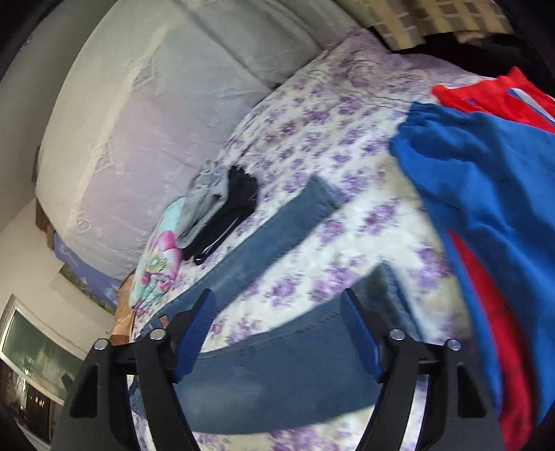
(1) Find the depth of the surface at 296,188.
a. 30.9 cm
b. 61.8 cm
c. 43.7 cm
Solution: c
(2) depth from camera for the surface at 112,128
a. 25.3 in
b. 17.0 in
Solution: a
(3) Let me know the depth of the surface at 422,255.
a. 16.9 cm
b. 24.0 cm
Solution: a
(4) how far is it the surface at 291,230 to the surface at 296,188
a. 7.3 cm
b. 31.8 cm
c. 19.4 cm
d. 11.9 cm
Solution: d
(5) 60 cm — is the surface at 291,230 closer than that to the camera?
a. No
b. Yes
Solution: b
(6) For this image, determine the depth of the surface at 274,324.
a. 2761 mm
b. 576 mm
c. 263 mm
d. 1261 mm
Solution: c
